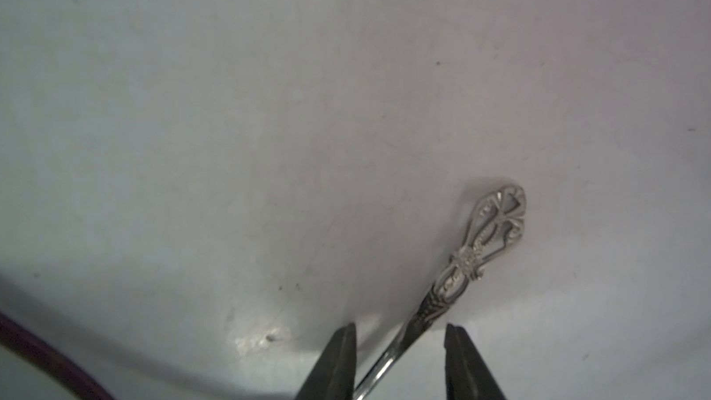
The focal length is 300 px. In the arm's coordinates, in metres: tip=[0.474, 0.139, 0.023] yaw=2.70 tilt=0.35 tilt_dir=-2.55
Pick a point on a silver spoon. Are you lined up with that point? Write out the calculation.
Silver spoon: at (495, 224)
Spot straight below the gripper: (399, 335)
Offset right in the picture ≈ 0.032 m
Offset up in the picture ≈ 0.035 m
Picture right, in the arm's axes = (cos(yaw), sin(yaw)) = (cos(2.70), sin(2.70)) = (-0.904, 0.427)
Picture up, in the arm's axes = (-sin(yaw), cos(yaw)) = (-0.427, -0.904)
Move = offset right · picture right + offset up · picture up = 0.032 · (-0.904, 0.427) + 0.035 · (-0.427, -0.904) = (-0.044, -0.018) m
New position = tip + move = (0.474, 0.139) + (-0.044, -0.018) = (0.430, 0.121) m
Length of the move = √((-0.044)² + (-0.018)²) = 0.048 m
Lined up (within 0.02 m)? 0.048 ≥ 0.02, so no
